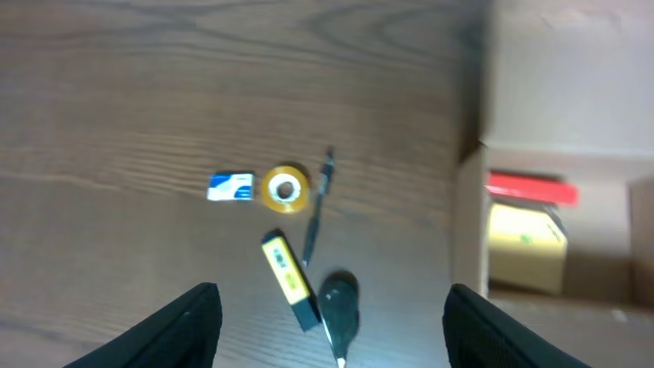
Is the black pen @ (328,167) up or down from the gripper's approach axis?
Move the gripper down.
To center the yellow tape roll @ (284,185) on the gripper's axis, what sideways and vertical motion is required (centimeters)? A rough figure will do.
You'd move 6 cm left and 11 cm down.
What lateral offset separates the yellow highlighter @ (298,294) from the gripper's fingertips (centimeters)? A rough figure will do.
It's 3 cm left.
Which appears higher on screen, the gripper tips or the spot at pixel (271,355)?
The gripper tips are higher in the camera image.
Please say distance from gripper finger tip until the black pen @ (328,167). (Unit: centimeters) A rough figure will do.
Around 31 cm, I'd say.
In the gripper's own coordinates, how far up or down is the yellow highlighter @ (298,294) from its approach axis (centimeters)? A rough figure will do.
The gripper should go 20 cm down.
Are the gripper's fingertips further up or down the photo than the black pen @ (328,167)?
In the photo, the gripper's fingertips appear further down.
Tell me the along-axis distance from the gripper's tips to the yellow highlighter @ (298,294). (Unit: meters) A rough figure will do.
That'd be 0.21 m.
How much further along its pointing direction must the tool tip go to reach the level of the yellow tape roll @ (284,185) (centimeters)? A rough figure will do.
Close to 30 cm.
